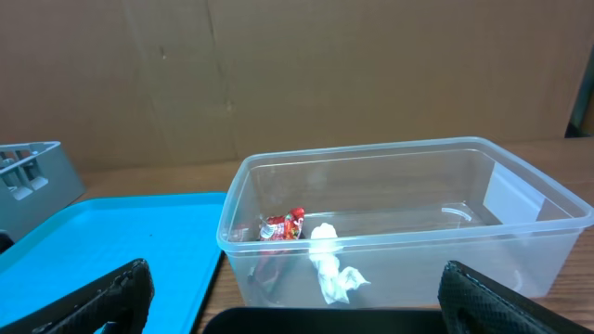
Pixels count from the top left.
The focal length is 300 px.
how far to the white tissue scrap from gripper tips in each direction
In inches, please. Roughly is fine. Spell it out. Right: two inches; down: six inches; forward: five inches.
